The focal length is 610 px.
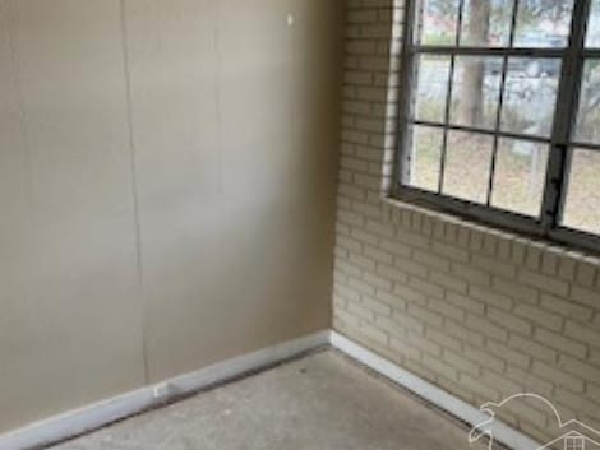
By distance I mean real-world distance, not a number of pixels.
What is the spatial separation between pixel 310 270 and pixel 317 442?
3.06ft

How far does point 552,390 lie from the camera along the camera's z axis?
7.64 ft

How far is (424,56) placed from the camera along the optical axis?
2.67 m

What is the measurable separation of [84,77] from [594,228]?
192 cm

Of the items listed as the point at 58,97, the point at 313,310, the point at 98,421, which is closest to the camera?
the point at 58,97

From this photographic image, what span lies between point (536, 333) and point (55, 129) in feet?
6.42

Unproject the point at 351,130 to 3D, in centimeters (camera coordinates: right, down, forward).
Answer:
(25, -46, 298)

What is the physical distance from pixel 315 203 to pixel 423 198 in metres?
0.57

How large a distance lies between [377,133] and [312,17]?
1.99 ft

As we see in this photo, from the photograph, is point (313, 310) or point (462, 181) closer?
point (462, 181)

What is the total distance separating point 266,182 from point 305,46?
0.65 m

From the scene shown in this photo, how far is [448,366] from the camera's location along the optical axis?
8.89 ft

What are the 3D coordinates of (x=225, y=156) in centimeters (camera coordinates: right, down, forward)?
(-33, -30, 267)

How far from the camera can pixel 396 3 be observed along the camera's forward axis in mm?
2656

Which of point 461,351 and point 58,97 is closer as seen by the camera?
point 58,97

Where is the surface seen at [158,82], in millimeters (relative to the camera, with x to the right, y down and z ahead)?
(-562, -569, 2407)

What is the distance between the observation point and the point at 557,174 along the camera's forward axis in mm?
2237

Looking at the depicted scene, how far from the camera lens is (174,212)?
259 centimetres

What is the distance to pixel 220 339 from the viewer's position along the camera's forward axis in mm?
2897

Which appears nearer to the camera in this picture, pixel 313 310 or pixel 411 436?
pixel 411 436

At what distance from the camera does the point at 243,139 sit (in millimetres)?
2703

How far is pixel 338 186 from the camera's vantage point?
3115 mm

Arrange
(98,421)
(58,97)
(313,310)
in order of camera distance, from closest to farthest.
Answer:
1. (58,97)
2. (98,421)
3. (313,310)
